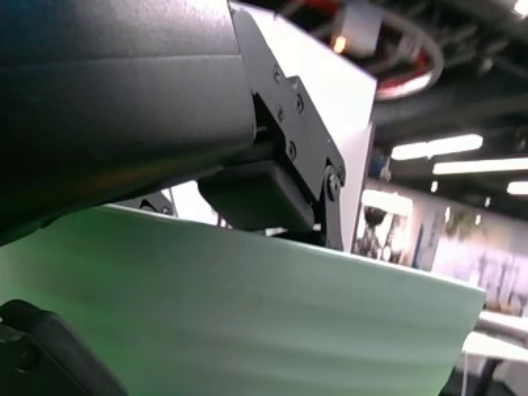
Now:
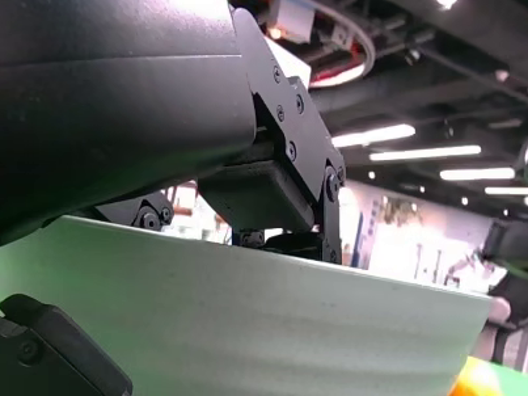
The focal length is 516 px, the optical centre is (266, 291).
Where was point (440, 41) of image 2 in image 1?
[515, 50]
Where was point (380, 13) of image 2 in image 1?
[451, 21]
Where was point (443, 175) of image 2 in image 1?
[511, 188]
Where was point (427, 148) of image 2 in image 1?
[496, 160]
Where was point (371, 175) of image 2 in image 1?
[434, 186]
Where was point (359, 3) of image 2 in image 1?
[429, 11]
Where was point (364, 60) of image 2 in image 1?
[432, 70]
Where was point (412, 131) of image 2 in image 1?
[479, 143]
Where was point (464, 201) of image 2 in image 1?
out of view
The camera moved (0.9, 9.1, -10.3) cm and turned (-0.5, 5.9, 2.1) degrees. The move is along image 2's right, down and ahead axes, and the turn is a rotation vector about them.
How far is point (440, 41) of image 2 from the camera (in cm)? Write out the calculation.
Same point in image 1: (515, 50)
Lens distortion: small
With the camera's turn undone = (515, 50) rotated by (0.5, -5.9, -2.1) degrees = (445, 47)
Shift in y = 47 - 41 = 6 px, too small to triangulate
Depth ≈ 449.9 cm
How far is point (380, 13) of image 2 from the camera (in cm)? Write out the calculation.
Same point in image 1: (451, 21)
Lens distortion: small
With the camera's turn undone = (451, 21) rotated by (0.5, -5.9, -2.1) degrees = (384, 18)
Shift in y = 18 - 13 = 5 px, too small to triangulate
Depth ≈ 432.3 cm
